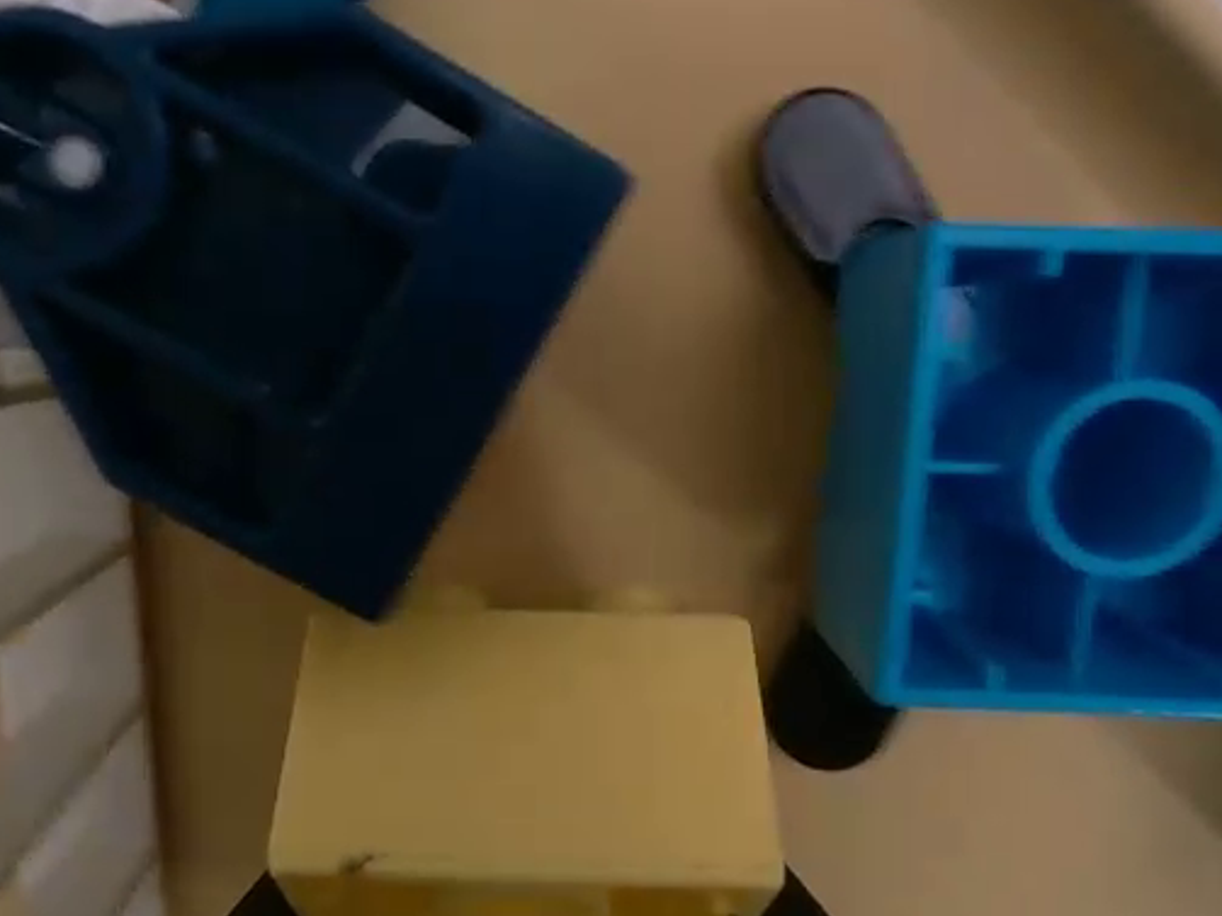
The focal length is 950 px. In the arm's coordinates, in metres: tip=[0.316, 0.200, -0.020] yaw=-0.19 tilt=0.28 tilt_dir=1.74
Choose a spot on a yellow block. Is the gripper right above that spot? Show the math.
Yellow block: pixel (523, 751)
Where the gripper would land: (521, 861)
Offset right in the picture: about 0.003 m
Offset up in the picture: about 0.023 m
Picture right, in the arm's axes = (cos(yaw), sin(yaw)) = (cos(-0.19), sin(-0.19)) = (0.982, -0.189)
Picture up, in the arm's axes = (-sin(yaw), cos(yaw)) = (0.189, 0.982)
Move = offset right * picture right + offset up * picture up = 0.003 * (0.982, -0.189) + 0.023 * (0.189, 0.982) = (0.007, 0.022) m
Target = tip + move = (0.316, 0.200) + (0.007, 0.022) = (0.323, 0.222) m
Length of the move = sqrt(0.007^2 + 0.022^2) = 0.023 m
Lined up (within 0.02 m)? 0.023 >= 0.02, so no
